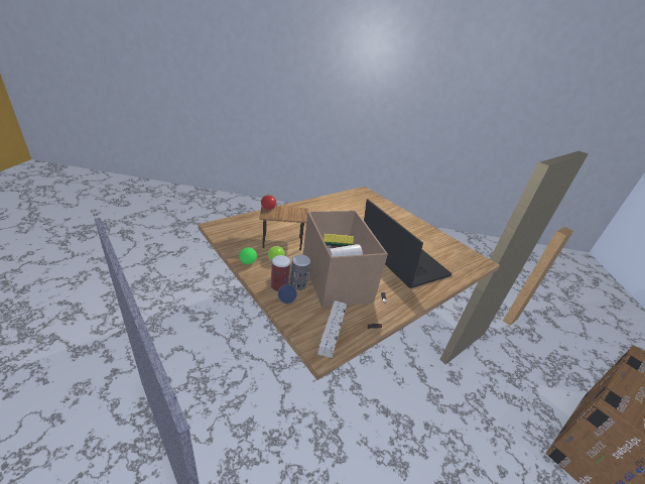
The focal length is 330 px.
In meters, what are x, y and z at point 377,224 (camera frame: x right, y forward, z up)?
(0.231, 1.405, 0.074)

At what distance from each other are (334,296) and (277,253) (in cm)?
30.6

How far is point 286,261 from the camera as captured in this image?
3.820 ft

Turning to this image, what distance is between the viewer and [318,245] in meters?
1.163

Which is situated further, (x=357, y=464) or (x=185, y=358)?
(x=185, y=358)

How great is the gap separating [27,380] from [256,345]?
117.9cm

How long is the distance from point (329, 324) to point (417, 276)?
1.637ft

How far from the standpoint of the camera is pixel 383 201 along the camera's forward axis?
1.961m

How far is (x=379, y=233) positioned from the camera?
140.8 centimetres

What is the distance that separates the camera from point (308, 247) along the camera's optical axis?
4.248 ft

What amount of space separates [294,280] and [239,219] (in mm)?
548

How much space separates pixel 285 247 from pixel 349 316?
17.72 inches

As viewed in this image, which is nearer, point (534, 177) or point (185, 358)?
point (534, 177)

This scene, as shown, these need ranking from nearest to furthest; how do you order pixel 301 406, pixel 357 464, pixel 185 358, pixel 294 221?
pixel 294 221 < pixel 357 464 < pixel 301 406 < pixel 185 358

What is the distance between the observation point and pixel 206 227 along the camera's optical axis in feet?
4.919

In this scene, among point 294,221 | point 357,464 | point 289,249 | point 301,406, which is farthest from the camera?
point 301,406

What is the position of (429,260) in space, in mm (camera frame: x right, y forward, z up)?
(475, 1480, -83)

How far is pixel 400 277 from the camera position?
135.3 cm

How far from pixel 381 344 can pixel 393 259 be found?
3.506ft

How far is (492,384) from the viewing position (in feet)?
6.818

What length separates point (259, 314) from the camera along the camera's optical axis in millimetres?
2323

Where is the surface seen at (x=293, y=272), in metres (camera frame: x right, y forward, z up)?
(-0.102, 1.189, -0.109)

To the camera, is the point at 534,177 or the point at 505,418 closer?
the point at 534,177
